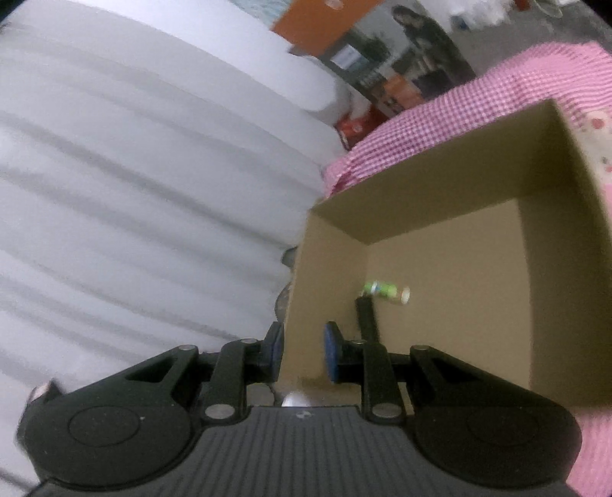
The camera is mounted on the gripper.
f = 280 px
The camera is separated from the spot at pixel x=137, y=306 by 95.3 centimeters.
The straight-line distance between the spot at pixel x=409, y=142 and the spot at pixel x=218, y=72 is 108.3 centimeters.
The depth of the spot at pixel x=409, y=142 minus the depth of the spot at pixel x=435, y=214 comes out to 7.9 centimeters.
